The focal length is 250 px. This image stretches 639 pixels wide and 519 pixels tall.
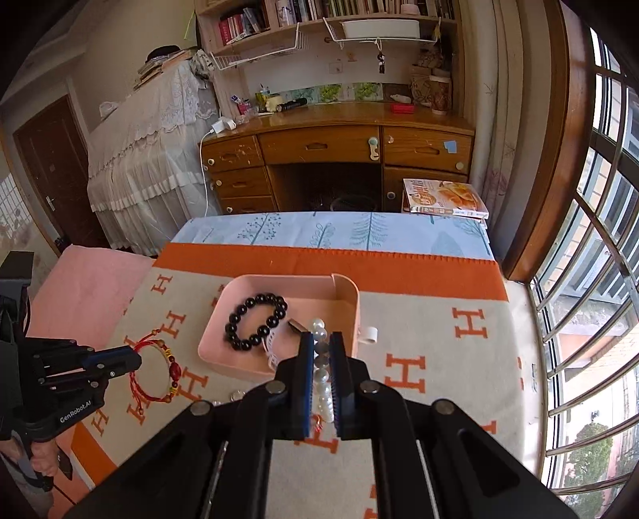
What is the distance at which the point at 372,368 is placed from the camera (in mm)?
257

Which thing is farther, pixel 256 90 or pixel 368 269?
pixel 256 90

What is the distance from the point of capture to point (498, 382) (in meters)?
0.207

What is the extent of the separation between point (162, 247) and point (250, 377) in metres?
1.612

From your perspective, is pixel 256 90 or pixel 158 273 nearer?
pixel 158 273

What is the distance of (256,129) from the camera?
857mm

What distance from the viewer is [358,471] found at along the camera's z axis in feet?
0.595

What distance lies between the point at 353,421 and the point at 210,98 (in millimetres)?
1482

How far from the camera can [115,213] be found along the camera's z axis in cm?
131.0

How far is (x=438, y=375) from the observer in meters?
0.234

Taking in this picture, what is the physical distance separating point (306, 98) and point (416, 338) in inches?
55.38

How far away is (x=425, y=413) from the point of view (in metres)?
0.062

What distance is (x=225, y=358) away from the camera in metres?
0.286

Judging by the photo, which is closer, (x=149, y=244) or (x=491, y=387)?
(x=491, y=387)

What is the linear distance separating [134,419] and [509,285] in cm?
106.5

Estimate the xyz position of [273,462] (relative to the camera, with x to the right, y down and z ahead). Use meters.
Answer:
(-0.049, 0.196, 0.197)

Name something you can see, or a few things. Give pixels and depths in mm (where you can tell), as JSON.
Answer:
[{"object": "pearl bracelet", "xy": [322, 371]}, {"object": "white ring", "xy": [370, 334]}, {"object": "wooden desk", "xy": [332, 160], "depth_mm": 886}]

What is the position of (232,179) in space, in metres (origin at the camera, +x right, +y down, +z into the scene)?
(-0.432, -0.468, 1.074)
